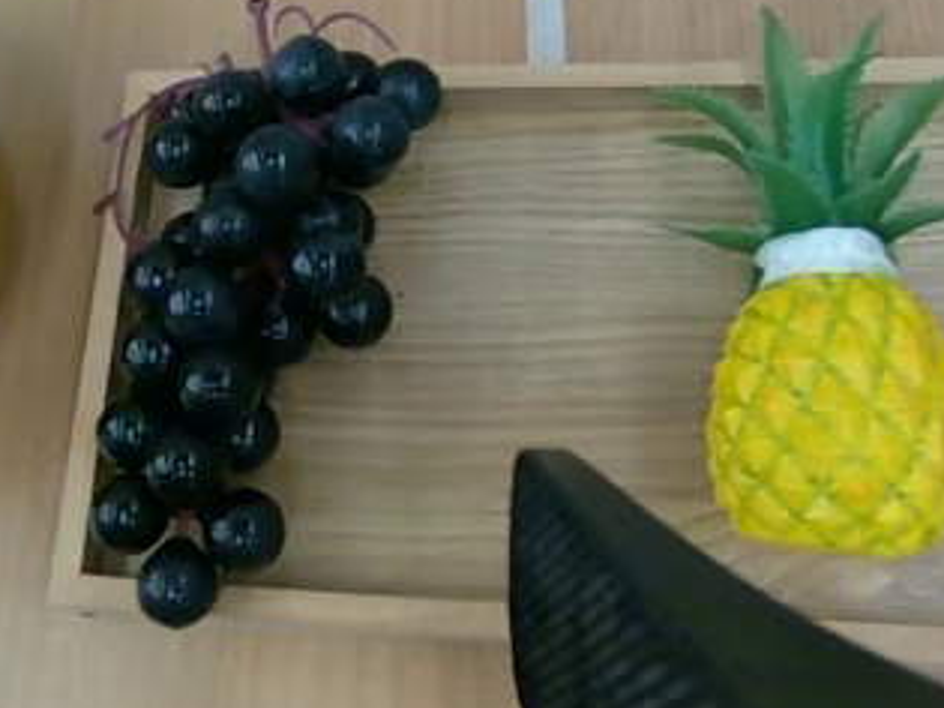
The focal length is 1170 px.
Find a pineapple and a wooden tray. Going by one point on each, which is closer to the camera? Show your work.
Pineapple: pixel (837, 418), depth: about 24.9 cm
Wooden tray: pixel (558, 322), depth: about 32.6 cm
Comparison: 24.9 < 32.6
Answer: pineapple
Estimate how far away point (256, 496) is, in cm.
29.1
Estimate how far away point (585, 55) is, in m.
0.37
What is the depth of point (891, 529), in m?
0.24
